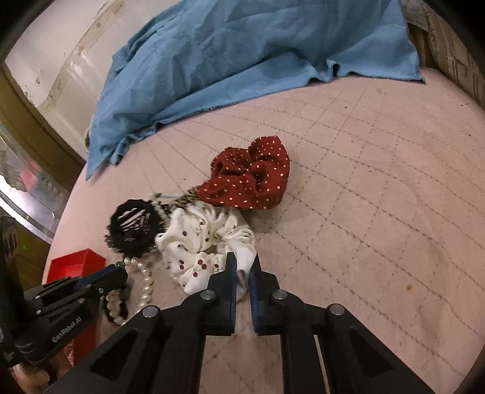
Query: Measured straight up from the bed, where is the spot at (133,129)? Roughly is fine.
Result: Measured up from the bed, the spot at (133,129) is at 1 in.
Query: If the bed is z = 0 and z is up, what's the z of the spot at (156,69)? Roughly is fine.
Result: The spot at (156,69) is 5 in above the bed.
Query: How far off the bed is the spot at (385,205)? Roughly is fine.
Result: Measured up from the bed, the spot at (385,205) is at 0 in.
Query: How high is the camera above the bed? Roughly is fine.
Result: The lens's height over the bed is 5 in.
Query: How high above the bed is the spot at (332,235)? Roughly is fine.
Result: The spot at (332,235) is 0 in above the bed.
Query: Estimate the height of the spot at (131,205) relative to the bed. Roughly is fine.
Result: Relative to the bed, the height of the spot at (131,205) is 2 in.
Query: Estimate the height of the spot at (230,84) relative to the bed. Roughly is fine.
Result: The spot at (230,84) is 1 in above the bed.
